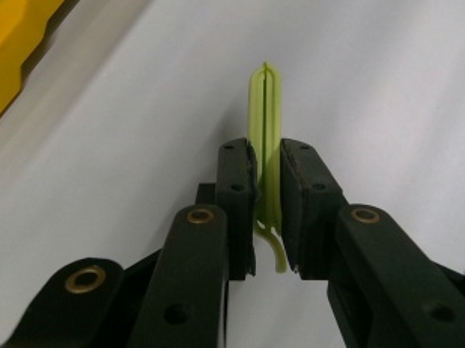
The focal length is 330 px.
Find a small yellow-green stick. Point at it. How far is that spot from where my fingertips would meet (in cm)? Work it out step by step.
Where the fingertips would meet: at (271, 173), depth ≈ 11.2 cm
Small yellow-green stick: at (265, 118), depth ≈ 9.4 cm
Forward = object depth - fingertip depth = 9.4 - 11.2 = -1.8 cm
Right of the fingertips ≈ -0.3 cm
Down from the fingertips ≈ -1.6 cm
Distance = √(forward² + right² + down²) = √((-1.8)² + (-0.3)² + (-1.6)²) = 2.4 cm
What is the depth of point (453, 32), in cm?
15.1
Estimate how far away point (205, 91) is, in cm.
15.0
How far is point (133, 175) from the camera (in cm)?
14.2
